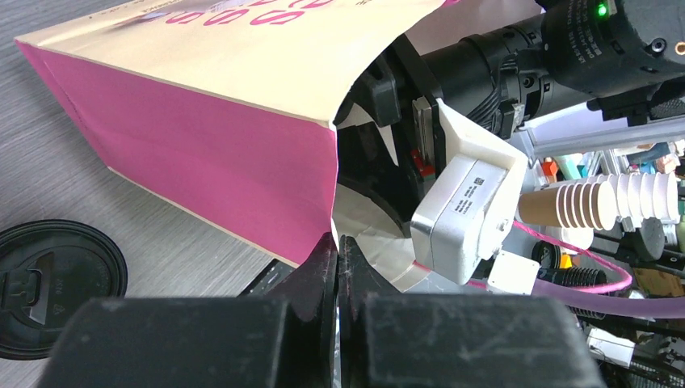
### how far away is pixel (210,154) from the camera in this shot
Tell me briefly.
It's roughly 150 millimetres from the lens.

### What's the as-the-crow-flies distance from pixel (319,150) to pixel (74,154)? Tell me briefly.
Best guess: 280 millimetres.

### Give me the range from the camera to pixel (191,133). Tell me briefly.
148 millimetres, roughly.

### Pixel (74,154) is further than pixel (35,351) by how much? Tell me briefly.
It's 57 millimetres deeper.

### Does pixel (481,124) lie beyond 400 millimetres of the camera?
No

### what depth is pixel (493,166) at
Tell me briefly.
136 millimetres.

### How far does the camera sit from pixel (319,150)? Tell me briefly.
About 108 millimetres.

